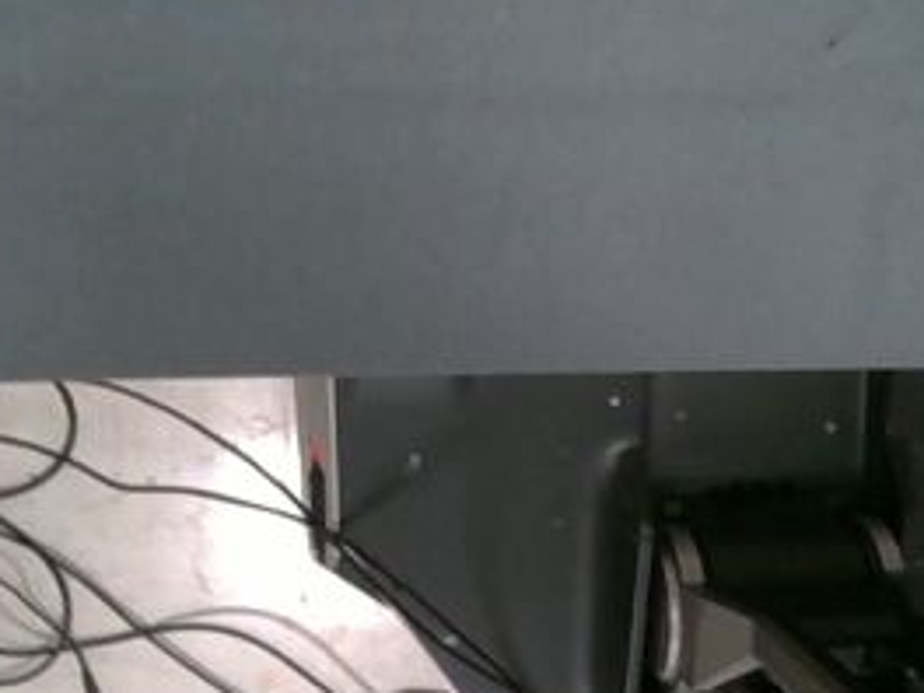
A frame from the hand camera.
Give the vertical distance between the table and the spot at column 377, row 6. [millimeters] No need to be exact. It's 0 mm up.
